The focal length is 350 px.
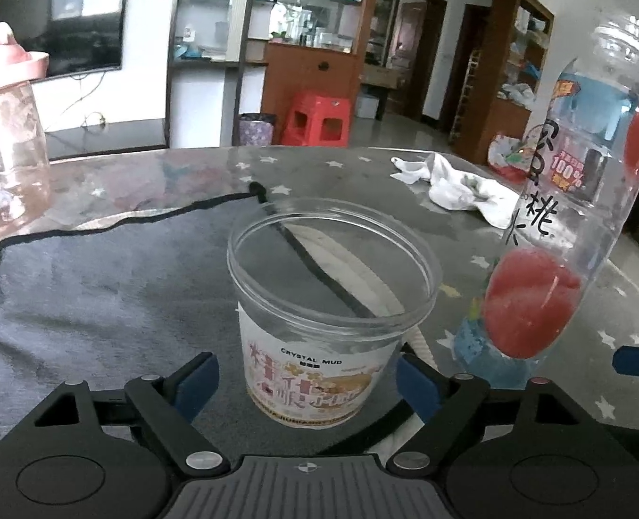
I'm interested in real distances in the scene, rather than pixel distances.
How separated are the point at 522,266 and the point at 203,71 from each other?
6.528 ft

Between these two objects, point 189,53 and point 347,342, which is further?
point 189,53

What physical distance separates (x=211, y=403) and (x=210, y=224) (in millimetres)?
161

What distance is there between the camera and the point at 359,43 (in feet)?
7.065

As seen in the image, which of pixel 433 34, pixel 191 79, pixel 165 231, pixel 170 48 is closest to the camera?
pixel 165 231

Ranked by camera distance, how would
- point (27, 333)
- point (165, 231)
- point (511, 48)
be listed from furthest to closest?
point (511, 48) → point (165, 231) → point (27, 333)

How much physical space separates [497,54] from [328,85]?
2.075 meters

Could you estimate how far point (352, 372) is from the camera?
4.64 inches

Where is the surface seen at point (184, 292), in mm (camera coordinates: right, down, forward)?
(-83, 20, 207)

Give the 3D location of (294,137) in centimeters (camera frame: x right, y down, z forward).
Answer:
(-14.9, -76.7, 212.2)

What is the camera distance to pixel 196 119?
1833 millimetres

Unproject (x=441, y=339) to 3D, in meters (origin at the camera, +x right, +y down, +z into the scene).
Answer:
(0.078, 0.050, 0.213)

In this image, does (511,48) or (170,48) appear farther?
(511,48)

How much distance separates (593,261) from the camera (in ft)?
0.423

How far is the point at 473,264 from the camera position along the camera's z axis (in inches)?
11.86

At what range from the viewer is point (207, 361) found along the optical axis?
0.372 ft

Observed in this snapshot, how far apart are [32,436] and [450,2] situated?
204.97 inches

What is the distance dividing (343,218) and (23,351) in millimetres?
186

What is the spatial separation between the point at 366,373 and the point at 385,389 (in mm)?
61

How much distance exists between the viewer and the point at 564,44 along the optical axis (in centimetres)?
265.1

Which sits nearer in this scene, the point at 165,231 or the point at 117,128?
the point at 165,231

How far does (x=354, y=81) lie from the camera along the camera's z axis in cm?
227.1

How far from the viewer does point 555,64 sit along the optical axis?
112.45 inches
